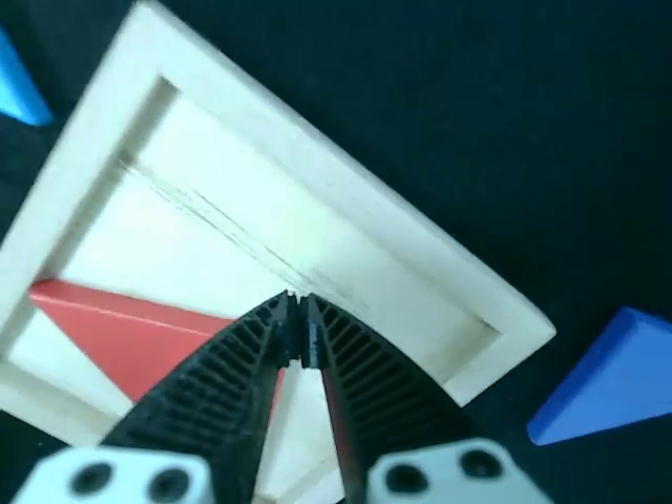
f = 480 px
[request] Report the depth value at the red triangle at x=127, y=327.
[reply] 13.4 centimeters.
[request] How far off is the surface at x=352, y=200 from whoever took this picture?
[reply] 11.8 centimeters.
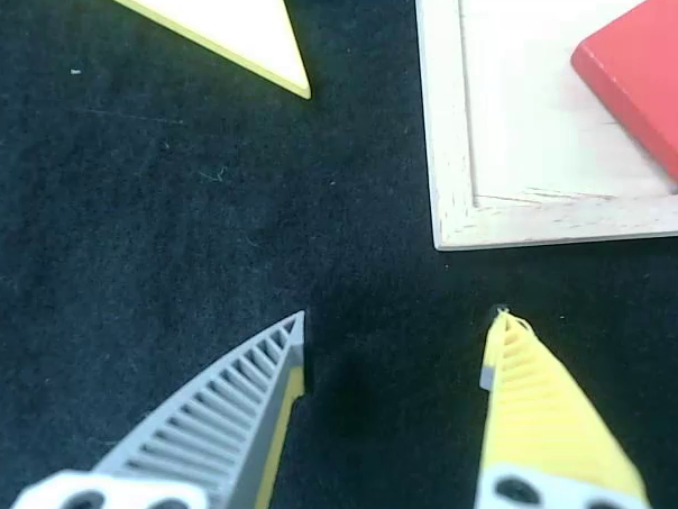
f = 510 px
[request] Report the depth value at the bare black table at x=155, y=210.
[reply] 13.8 centimeters.
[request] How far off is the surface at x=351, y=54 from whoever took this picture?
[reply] 14.3 centimeters.
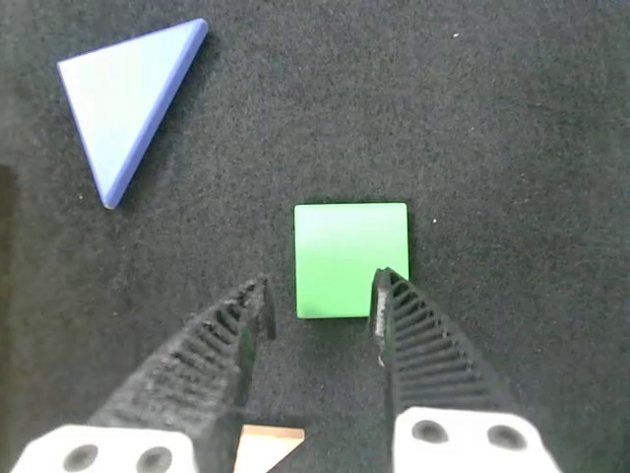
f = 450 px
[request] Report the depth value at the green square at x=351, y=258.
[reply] 14.0 centimeters.
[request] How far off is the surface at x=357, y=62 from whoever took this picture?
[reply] 15.0 centimeters.
